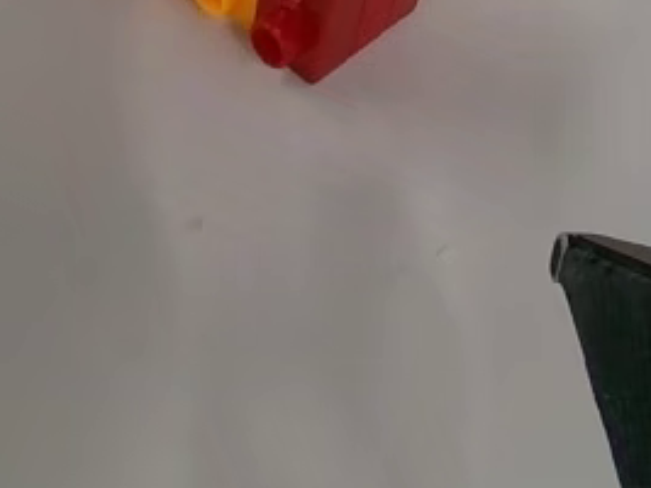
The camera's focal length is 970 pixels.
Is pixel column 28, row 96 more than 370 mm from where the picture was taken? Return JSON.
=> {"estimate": false}
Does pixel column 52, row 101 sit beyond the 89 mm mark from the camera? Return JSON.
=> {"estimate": true}
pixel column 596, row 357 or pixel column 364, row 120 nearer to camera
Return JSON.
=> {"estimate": "pixel column 596, row 357"}
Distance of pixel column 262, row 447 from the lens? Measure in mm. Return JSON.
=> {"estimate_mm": 146}
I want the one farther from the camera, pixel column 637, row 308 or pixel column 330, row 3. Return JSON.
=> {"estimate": "pixel column 330, row 3"}
